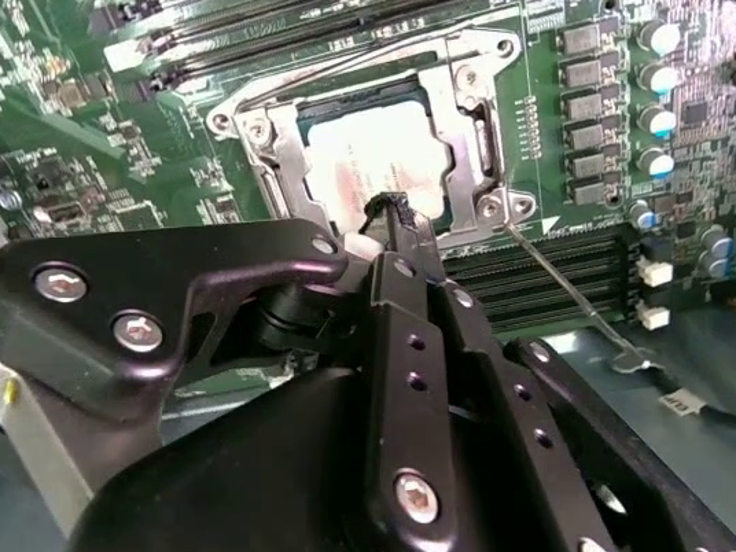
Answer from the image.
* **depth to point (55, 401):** 0.070 m.
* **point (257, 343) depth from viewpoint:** 0.112 m.
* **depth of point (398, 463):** 0.068 m.
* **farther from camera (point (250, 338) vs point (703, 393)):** Point (703, 393).
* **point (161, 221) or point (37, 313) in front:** Point (37, 313).
